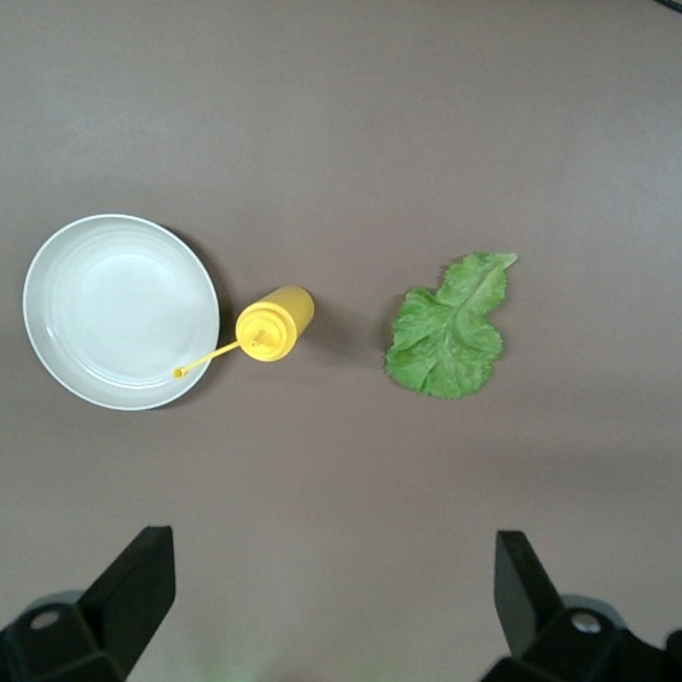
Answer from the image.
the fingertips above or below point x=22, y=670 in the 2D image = above
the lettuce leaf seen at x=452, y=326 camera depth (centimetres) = 55.7
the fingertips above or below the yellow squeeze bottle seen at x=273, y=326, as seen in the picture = below
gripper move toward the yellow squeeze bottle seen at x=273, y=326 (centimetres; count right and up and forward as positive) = (-6.5, +4.3, +26.4)
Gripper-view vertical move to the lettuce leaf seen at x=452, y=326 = up
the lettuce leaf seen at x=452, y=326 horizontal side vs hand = right
